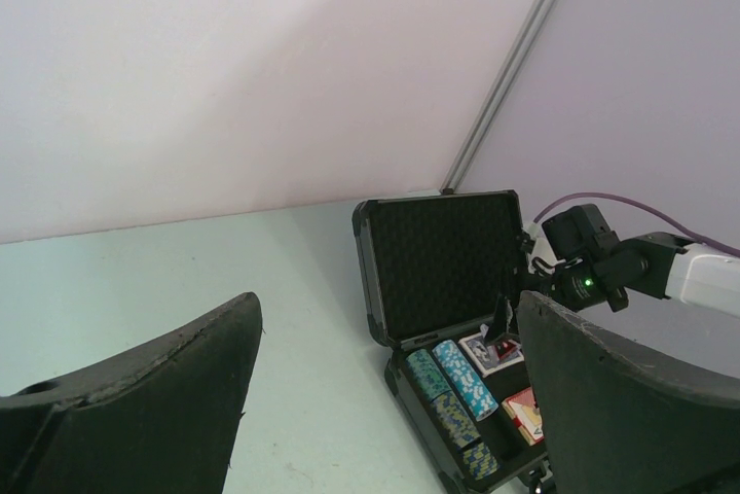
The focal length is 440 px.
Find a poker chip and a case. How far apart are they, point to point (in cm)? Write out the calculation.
Poker chip: at (458, 424), depth ≈ 55.4 cm
Case: at (437, 242), depth ≈ 69.1 cm
Gap in the image plane ≈ 23.1 cm
Depth gap = 69.1 − 55.4 = 13.7 cm
Total distance = √(gap in the image plane² + depth gap²) = √(23.1² + 13.7²) = 26.9 cm
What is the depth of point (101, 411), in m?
0.068
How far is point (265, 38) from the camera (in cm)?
59.6
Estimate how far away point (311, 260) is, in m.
0.766
